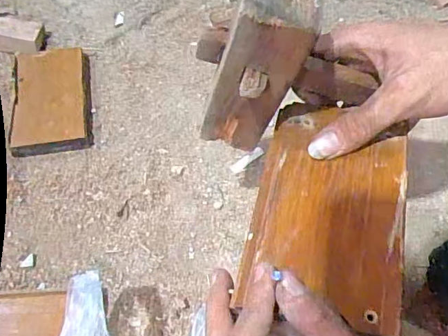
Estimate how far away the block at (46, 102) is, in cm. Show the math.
Edge pixels: (52, 49), (52, 153)
Real size ≈ 11.5 cm
Size in pixels = 153 − 49 = 104 px
Focal length ≈ 460 px
Distance from the camera = focal length × real size ÷ size in pixels = 460 × 11.5 ÷ 104 = 50.9 cm
